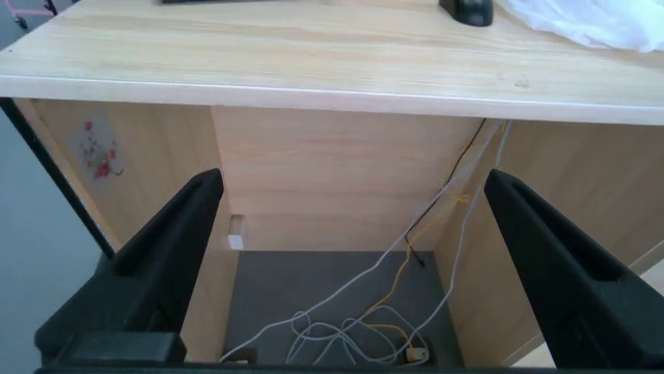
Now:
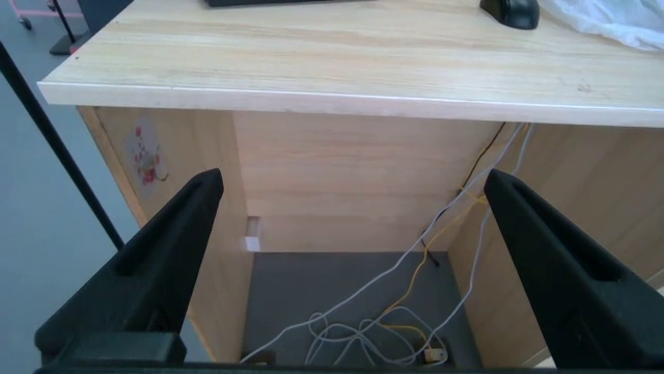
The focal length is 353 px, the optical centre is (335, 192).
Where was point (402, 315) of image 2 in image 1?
[384, 314]
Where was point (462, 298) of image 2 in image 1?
[443, 298]
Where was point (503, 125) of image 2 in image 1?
[482, 122]
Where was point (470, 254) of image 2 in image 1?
[453, 253]
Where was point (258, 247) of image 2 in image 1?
[242, 246]
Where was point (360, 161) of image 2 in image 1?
[341, 160]
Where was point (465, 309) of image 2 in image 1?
[448, 308]
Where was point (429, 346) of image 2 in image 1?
[410, 345]
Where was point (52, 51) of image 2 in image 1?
hidden
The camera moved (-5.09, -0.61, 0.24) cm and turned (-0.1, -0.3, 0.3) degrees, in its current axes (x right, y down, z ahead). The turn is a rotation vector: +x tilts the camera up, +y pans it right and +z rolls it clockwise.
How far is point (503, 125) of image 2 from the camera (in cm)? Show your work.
Match in image 1: (482, 122)
Lens distortion: small
Without the rotation = (482, 122) rotated by (0.1, 0.3, -0.3) degrees = (484, 120)
Shift in x = 484 − 503 = -19 px
Pixels from centre = 484 − 335 = 149 px
Depth = (focal length × move right − pixels from centre × move ahead) ÷ shift = (353 × (-5.09) − 149 × 0.24) ÷ (-19) = (-1796.77 − 35.76) ÷ (-19) = -1832.53 ÷ (-19) = 96.4 cm
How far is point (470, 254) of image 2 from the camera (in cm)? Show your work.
Match in image 1: (453, 253)
Lens distortion: small
Without the rotation = (453, 253) rotated by (0.1, 0.3, -0.3) degrees = (455, 252)
Shift in x = 455 − 470 = -15 px
Pixels from centre = 455 − 335 = 120 px
Depth = (focal length × move right − pixels from centre × move ahead) ÷ shift = (353 × (-5.09) − 120 × 0.24) ÷ (-15) = (-1796.77 − 28.8) ÷ (-15) = -1825.57 ÷ (-15) = 121.7 cm
